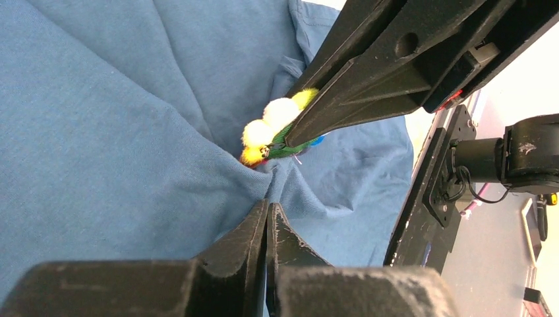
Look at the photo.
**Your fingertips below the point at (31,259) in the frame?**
no

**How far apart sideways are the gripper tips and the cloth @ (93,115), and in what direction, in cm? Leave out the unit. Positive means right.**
-9.4

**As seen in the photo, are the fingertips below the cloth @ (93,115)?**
yes

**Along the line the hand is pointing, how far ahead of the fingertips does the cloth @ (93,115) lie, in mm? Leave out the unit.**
37

